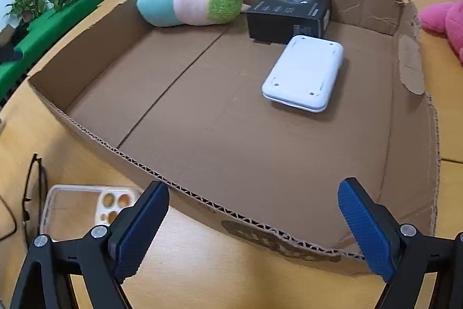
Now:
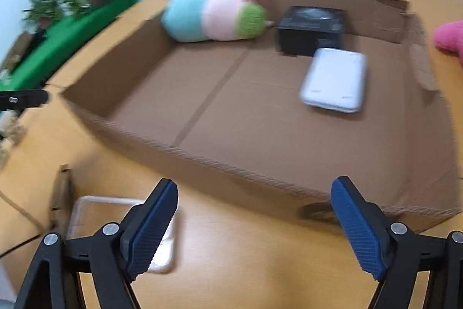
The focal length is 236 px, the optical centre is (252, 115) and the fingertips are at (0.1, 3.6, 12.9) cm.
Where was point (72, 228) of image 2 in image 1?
[45, 219]
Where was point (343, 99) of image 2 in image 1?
[310, 95]
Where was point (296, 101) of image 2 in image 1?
[259, 95]
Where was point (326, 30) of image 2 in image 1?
[303, 16]
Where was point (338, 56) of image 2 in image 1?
[311, 45]
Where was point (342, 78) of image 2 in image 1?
[312, 71]
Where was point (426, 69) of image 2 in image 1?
[415, 66]
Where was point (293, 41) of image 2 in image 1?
[265, 26]
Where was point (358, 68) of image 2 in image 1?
[334, 60]
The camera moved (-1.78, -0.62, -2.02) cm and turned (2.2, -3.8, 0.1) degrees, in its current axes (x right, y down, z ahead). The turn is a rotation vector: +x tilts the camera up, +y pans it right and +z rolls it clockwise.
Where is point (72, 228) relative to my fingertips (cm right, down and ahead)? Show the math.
Match in image 1: (45, 219)
Lens distortion: too large to triangulate
Estimated depth: about 20.3 cm
Right of the camera: about -22.4 cm
Down from the camera: about 14.1 cm
Offset = (right, down, depth) - fingertips = (-22.4, 14.1, 20.3) - (0.1, 3.6, 12.9) = (-22.5, 10.5, 7.4) cm
Between the fingers? no
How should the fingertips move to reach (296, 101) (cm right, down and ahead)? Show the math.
Match in image 1: (259, 95)
Lens distortion: too large to triangulate
Estimated depth: about 29.1 cm
Right of the camera: about 5.6 cm
Down from the camera: about -1.7 cm
Offset = (right, down, depth) - fingertips = (5.6, -1.7, 29.1) - (0.1, 3.6, 12.9) = (5.5, -5.3, 16.2) cm
Between the fingers? no
